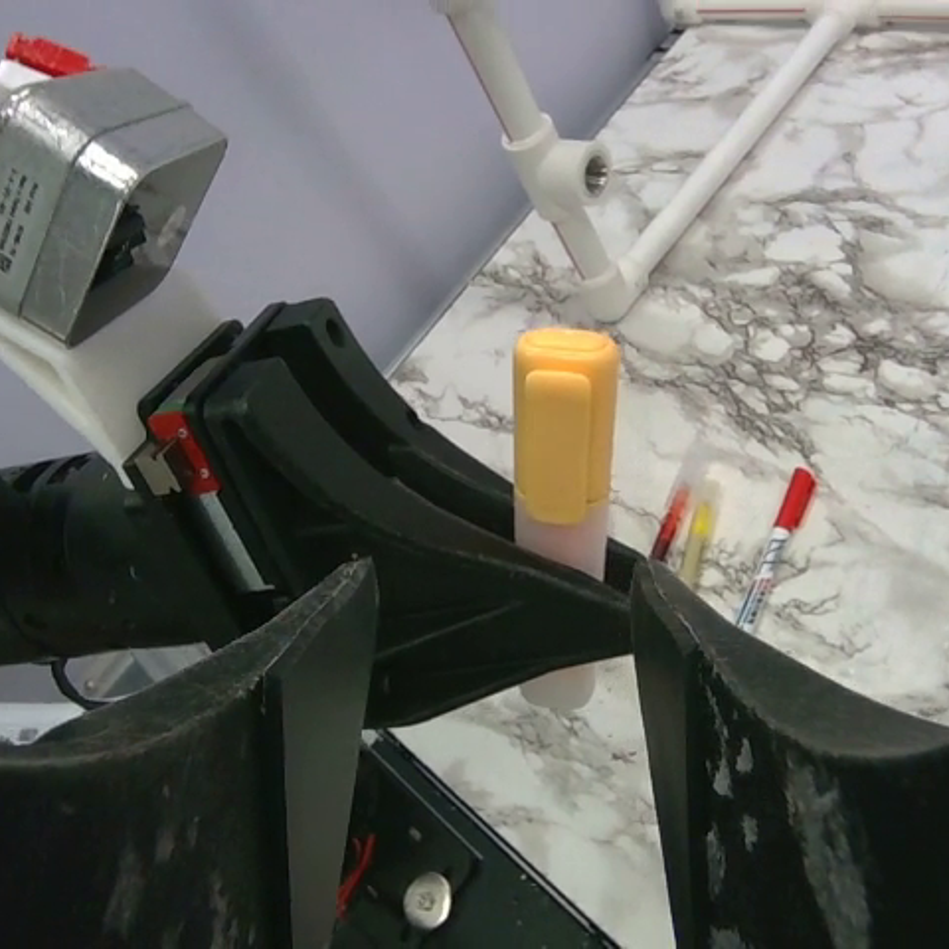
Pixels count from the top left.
### In a depth map coloured red for near and blue for far, would the red pen at pixel x=799, y=489 be redder than the yellow-orange cap at pixel x=562, y=366?
No

### Towing the red pen at pixel x=799, y=489 and the yellow-orange cap at pixel x=562, y=366 away from the lens together, is the red pen at pixel x=799, y=489 the trailing one?
No

### After a horizontal flip of the picture, which one should I tell a viewer is the rightmost, the red pen at pixel x=799, y=489 or the yellow-orange cap at pixel x=562, y=366?
The yellow-orange cap

### A vertical line sweeps across the photo from left to right. Which does it reach last, the red pen at pixel x=799, y=489 or the yellow-orange cap at pixel x=562, y=366?
The red pen

